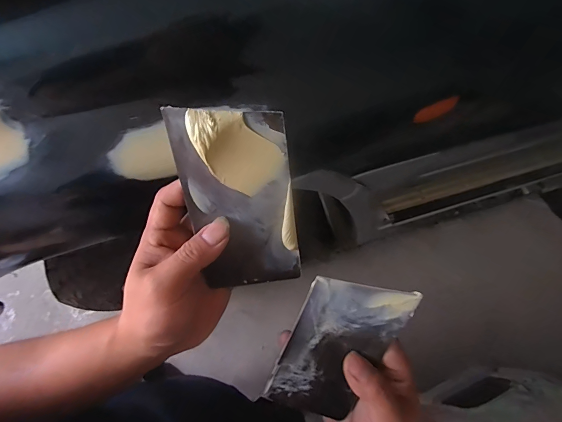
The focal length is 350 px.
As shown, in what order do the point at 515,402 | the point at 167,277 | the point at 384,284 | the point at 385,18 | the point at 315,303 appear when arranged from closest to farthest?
the point at 167,277, the point at 315,303, the point at 385,18, the point at 515,402, the point at 384,284

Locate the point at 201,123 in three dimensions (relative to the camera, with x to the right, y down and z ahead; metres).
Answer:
(-0.049, -0.054, 0.215)

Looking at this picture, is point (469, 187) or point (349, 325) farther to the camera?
point (469, 187)

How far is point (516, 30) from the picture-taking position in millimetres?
461

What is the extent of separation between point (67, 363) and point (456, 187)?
4.052 feet

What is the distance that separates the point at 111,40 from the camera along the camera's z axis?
403 mm

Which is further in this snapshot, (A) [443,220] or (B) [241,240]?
(A) [443,220]

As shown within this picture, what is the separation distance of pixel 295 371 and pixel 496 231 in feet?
5.503

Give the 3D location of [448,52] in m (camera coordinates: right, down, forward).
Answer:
(0.226, -0.214, 0.470)

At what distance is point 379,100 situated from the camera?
1.660 ft

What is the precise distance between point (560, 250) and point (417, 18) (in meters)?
1.629

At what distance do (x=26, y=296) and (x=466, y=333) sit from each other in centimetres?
196.1

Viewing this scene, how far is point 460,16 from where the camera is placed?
1.457ft

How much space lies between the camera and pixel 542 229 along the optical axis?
1.583 metres

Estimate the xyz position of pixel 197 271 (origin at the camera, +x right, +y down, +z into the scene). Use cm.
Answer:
(-5.6, 4.1, 23.7)

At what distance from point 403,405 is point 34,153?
47.3 centimetres

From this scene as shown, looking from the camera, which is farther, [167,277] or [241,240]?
[241,240]

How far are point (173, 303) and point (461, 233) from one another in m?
1.685

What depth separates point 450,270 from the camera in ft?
5.428

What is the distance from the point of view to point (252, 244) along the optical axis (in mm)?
261

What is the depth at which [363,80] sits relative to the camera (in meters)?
0.490

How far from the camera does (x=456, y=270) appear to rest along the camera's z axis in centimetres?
165.4

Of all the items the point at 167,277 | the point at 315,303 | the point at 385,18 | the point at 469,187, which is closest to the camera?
the point at 167,277
